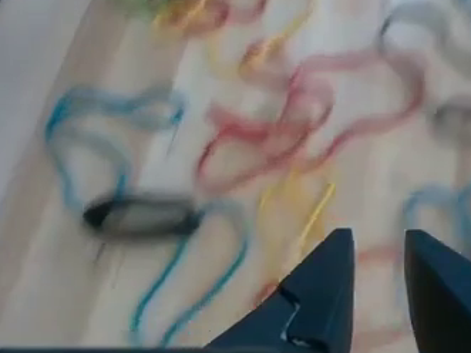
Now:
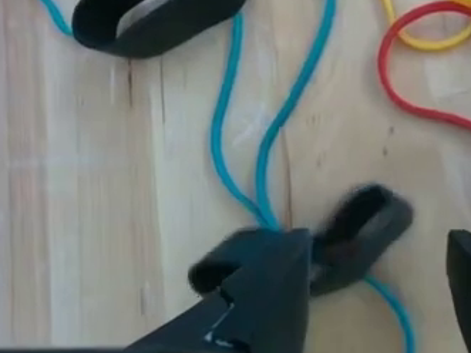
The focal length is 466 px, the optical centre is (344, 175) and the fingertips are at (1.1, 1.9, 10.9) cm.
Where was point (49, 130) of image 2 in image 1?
[25, 265]
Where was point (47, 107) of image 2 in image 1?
[33, 248]
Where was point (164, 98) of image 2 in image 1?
[118, 274]
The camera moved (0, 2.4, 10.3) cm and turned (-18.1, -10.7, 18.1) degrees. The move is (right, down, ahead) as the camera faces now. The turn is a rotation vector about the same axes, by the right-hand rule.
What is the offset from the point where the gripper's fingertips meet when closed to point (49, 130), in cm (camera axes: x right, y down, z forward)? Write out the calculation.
Match in image 1: (25, 265)
Lens distortion: small
With the camera's turn undone = (25, 265) rotated by (18.1, 10.7, -18.1) degrees = (163, 187)
Shift in x = 163 − 49 = 114 px
Pixels from centre = 163 − 344 = -181 px
Depth = (focal length × move right − pixels from centre × move ahead) / shift = (466 × 0 − (-181) × 10.3) / 114 = (0 − (-1864.3)) / 114 = 1864.3 / 114 = 16.4 cm
Right of the camera ≈ -10.6 cm
Down from the camera ≈ -1.6 cm
Offset = (right, down, depth) − fingertips = (-10.6, -1.6, 16.4) − (1.1, 1.9, 10.9) = (-11.7, -3.5, 5.5) cm
Between the fingers? no
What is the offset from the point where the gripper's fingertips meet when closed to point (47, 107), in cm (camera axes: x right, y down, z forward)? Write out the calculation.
Match in image 1: (33, 248)
Lens distortion: small
With the camera's turn undone = (33, 248) rotated by (18.1, 10.7, -18.1) degrees = (162, 172)
Shift in x = 162 − 47 = 115 px
Pixels from centre = 162 − 344 = -182 px
Depth = (focal length × move right − pixels from centre × move ahead) / shift = (466 × 0 − (-182) × 10.3) / 115 = (0 − (-1874.6)) / 115 = 1874.6 / 115 = 16.3 cm
Right of the camera = (x − centre x) × depth / focal length = (47 − 344) × 16.3 / 466 = -10.4 cm
Down from the camera = (y − centre y) × depth / focal length = (107 − 175) × 16.3 / 466 = -2.4 cm
Offset = (right, down, depth) − fingertips = (-10.4, -2.4, 16.3) − (1.1, 1.9, 10.9) = (-11.5, -4.3, 5.4) cm
Between the fingers? no
